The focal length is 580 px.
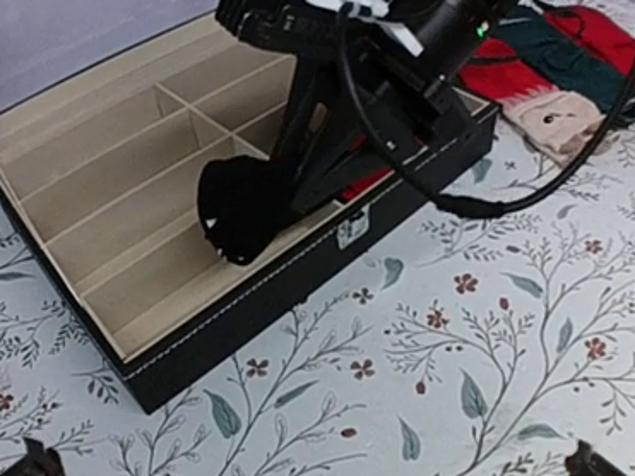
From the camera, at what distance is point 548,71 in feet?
1.762

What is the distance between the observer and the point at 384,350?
346 mm

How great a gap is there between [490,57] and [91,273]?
0.426 m

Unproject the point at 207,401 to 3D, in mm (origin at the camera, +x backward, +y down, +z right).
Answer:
(-328, 96, -63)

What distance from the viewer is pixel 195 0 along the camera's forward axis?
1.707 ft

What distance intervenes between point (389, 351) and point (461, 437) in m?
0.069

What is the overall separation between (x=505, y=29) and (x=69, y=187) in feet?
1.578

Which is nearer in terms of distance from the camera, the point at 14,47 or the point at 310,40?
the point at 310,40

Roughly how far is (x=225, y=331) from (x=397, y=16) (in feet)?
0.647

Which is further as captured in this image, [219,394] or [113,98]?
[113,98]

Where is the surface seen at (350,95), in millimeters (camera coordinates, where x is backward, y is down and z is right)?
(-259, -65, 15)

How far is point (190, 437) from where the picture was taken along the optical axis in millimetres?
313

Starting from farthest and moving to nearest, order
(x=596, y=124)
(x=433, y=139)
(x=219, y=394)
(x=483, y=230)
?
(x=596, y=124) → (x=483, y=230) → (x=219, y=394) → (x=433, y=139)

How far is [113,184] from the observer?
0.441m

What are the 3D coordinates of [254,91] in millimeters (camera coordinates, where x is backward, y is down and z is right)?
(-496, -127, -55)

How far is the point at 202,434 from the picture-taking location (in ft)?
1.030

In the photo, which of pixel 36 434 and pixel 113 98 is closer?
pixel 36 434

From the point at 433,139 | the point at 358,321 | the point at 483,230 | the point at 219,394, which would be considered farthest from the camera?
the point at 483,230

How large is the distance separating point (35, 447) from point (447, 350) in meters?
0.255

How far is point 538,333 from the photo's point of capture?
346 mm

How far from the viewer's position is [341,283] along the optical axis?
38.5 centimetres

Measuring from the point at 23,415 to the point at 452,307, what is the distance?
0.280 m

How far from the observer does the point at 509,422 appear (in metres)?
0.306
